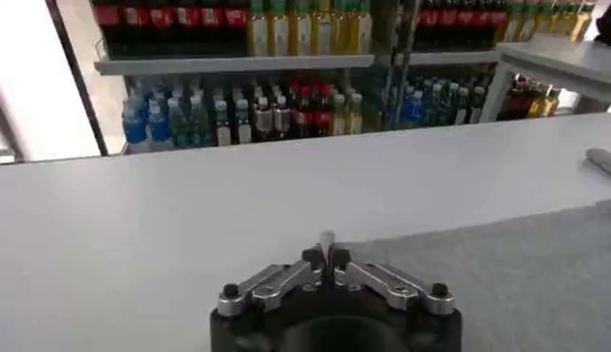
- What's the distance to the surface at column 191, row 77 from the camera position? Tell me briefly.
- The surface at column 191, row 77 sits about 41.4in away.
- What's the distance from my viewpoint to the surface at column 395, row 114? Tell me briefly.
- I'd estimate 46.0in.
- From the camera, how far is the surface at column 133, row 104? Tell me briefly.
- Depth: 39.8in.
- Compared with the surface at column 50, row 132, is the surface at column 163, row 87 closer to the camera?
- yes
